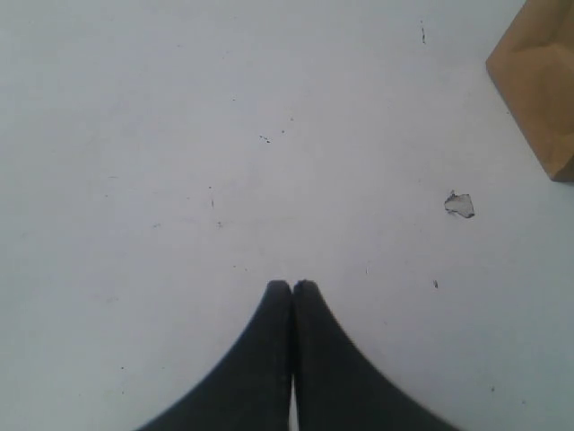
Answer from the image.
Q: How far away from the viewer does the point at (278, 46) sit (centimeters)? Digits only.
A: 40.4
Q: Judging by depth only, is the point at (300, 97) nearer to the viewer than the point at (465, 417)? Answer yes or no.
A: no
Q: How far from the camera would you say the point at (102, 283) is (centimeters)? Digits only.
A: 24.0
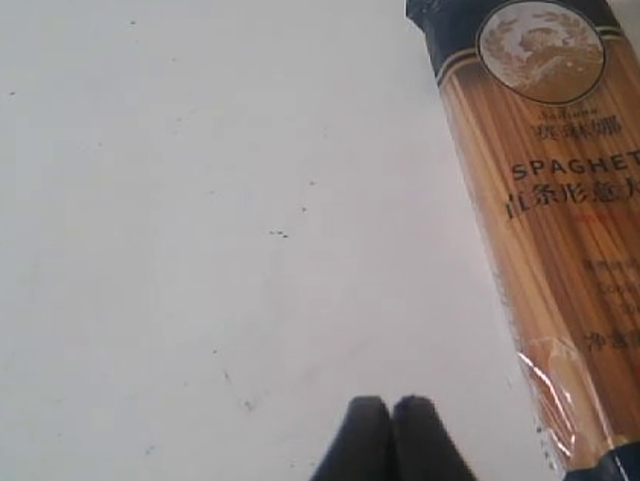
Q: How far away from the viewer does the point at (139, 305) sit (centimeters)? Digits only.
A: 31.4
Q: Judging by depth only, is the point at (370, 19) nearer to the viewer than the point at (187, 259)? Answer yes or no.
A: no
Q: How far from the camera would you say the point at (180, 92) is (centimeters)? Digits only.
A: 41.4
